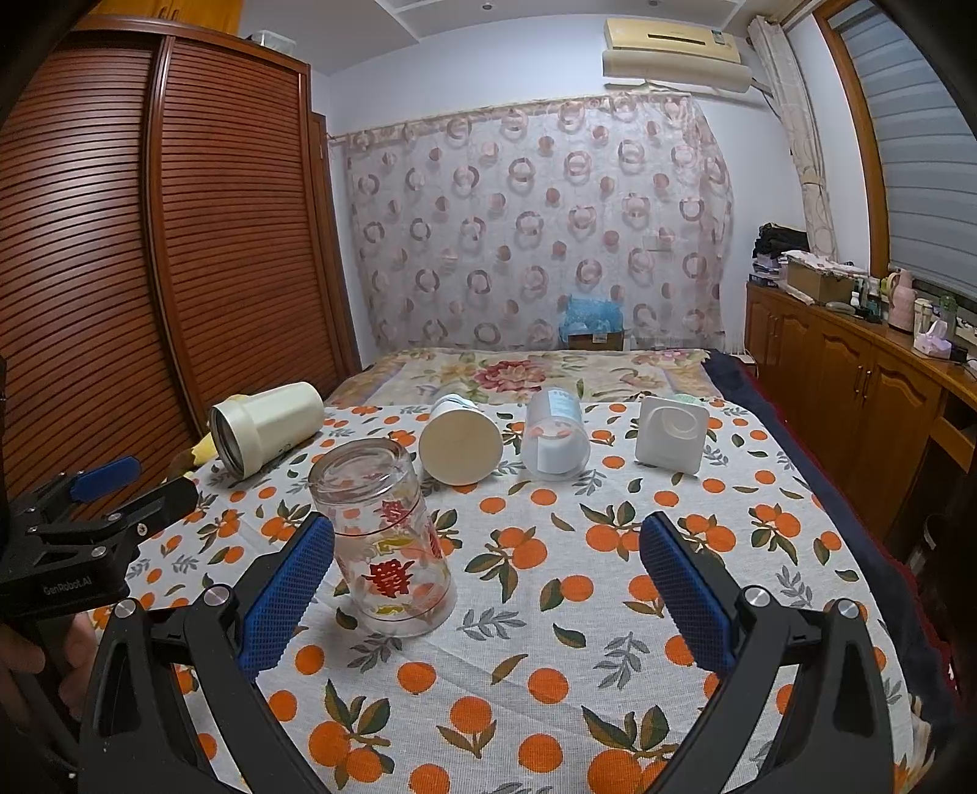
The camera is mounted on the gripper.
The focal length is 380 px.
Operator: Turning the picture a quarter turn clockwise, is the square white cup at column 672, row 434 then below or above the cream tumbler?
Robot: below
Operator: If you faced the camera, which of your ears, right or left, would be nearer to the square white cup at column 672, row 434?
Robot: left
Operator: In a selfie-style mirrored version of this photo, is the cream tumbler on the right side?
Robot: yes
